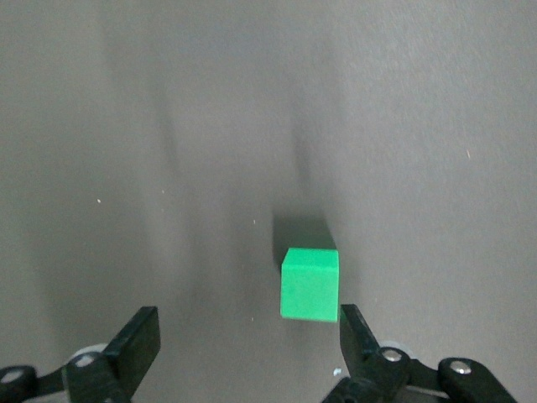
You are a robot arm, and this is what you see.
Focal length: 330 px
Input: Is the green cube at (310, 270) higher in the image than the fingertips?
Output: yes
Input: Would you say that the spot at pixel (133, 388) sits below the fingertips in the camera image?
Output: yes
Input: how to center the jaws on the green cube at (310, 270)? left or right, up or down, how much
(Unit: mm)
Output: right 35, then up 19
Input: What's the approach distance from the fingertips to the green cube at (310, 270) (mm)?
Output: 37
